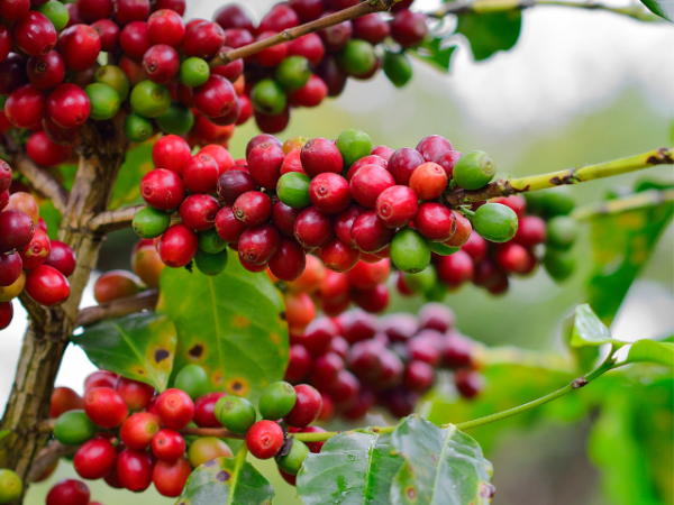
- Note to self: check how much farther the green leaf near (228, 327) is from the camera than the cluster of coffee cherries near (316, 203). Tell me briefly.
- The gap is 8.5 cm.
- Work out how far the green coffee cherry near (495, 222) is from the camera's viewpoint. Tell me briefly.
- The camera is 25.6 cm from the green coffee cherry near (495, 222).
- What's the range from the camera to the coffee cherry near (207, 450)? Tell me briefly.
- 30.2 cm.
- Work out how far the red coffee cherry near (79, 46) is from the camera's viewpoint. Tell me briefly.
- 29.1 cm or so.
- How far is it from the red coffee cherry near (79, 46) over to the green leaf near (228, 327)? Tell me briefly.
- Roughly 11.8 cm in a straight line.
